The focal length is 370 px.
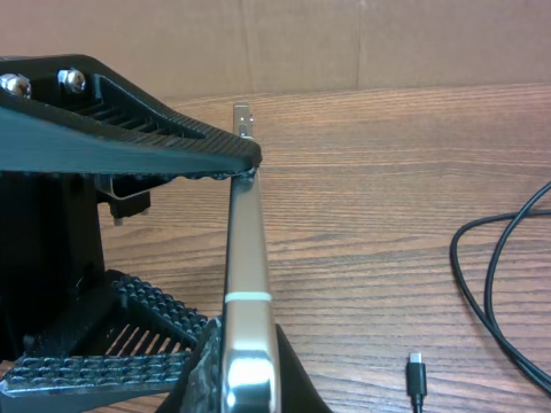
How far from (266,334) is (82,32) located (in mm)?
575

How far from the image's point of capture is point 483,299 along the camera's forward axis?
0.293m

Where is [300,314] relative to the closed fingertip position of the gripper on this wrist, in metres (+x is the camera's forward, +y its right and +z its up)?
(0.205, 0.025, -0.052)

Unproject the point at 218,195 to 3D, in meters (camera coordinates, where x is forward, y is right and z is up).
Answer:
(0.404, -0.063, 0.012)

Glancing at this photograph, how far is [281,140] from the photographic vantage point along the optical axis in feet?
1.508

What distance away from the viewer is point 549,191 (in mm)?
363

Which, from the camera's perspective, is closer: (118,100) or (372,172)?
(118,100)

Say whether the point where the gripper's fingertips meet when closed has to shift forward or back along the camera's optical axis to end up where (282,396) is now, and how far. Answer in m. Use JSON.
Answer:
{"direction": "back", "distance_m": 0.035}

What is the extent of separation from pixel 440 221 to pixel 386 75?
9.60 inches

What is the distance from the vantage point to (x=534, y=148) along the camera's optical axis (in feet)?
1.328

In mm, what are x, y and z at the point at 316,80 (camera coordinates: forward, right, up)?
(517, 55, 174)

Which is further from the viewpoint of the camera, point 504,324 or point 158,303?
point 504,324

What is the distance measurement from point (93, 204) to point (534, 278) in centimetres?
32.4

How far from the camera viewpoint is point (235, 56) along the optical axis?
0.504 metres

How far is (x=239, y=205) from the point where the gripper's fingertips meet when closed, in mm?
35

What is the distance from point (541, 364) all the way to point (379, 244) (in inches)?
5.42

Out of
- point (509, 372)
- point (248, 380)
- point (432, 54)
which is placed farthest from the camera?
point (432, 54)

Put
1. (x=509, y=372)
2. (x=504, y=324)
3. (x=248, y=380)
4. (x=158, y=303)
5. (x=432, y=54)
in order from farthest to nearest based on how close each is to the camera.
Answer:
(x=432, y=54) → (x=504, y=324) → (x=509, y=372) → (x=158, y=303) → (x=248, y=380)

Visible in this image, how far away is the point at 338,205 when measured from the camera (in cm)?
37.7

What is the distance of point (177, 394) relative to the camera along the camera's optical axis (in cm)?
6.1

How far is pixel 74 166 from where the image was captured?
0.082 metres

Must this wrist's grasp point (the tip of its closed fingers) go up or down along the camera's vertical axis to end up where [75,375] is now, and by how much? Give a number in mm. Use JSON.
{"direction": "down", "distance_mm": 20}

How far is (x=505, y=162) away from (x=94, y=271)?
1.321ft

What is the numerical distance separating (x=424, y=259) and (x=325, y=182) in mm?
128

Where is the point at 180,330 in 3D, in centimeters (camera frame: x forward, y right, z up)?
(13.6, -3.5, -4.6)

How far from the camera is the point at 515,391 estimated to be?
0.818 feet
